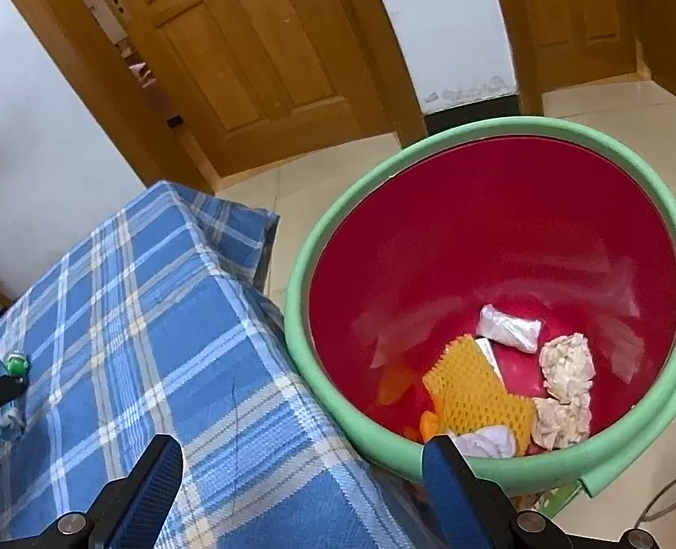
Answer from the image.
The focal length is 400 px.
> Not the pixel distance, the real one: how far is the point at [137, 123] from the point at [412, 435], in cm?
about 134.3 cm
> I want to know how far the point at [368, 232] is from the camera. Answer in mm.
about 299 mm
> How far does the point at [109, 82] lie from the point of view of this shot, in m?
about 1.098 m
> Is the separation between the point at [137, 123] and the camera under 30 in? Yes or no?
no
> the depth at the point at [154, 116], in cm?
about 132.4 cm
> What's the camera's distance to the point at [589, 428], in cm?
about 29.5 cm
